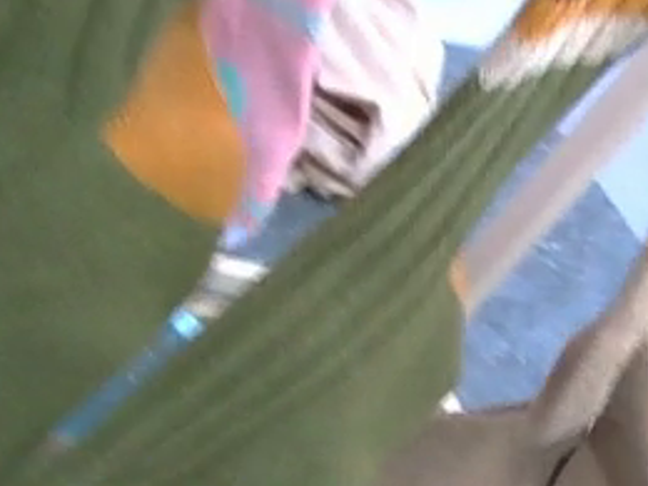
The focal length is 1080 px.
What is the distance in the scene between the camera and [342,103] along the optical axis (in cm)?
68.3

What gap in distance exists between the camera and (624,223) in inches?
35.03

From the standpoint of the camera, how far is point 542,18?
19.7 centimetres

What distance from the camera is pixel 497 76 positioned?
0.20 metres

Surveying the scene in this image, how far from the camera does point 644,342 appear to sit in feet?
0.86

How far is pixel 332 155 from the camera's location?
66.0 centimetres

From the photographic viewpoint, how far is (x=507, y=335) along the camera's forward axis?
0.68m

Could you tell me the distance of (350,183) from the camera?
0.66 meters
